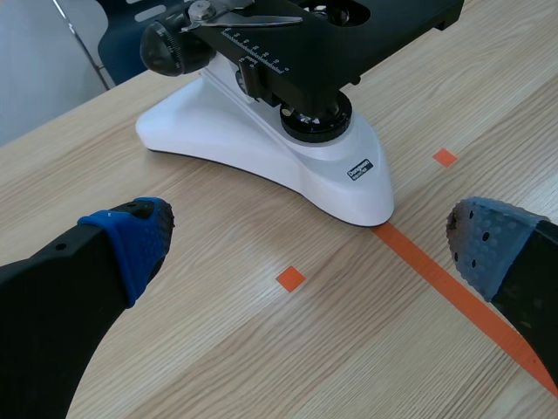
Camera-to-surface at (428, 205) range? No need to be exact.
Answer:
34 cm
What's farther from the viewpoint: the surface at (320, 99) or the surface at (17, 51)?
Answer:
The surface at (17, 51)
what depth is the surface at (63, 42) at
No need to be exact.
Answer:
98 cm
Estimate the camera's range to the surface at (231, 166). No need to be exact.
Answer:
37 cm
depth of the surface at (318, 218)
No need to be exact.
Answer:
35 cm
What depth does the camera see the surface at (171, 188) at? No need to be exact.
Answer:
38 cm
